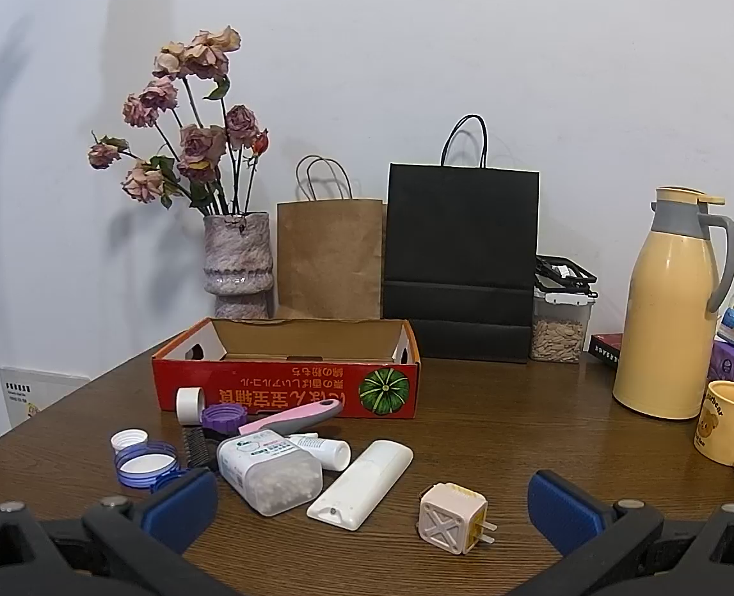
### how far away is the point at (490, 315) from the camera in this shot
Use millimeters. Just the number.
779

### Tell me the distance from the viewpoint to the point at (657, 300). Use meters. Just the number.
0.542

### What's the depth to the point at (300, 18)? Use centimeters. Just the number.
85.4

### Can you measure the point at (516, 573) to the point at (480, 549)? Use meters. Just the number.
0.037

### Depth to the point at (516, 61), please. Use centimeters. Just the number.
80.6

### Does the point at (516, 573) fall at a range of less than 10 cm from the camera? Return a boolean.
False

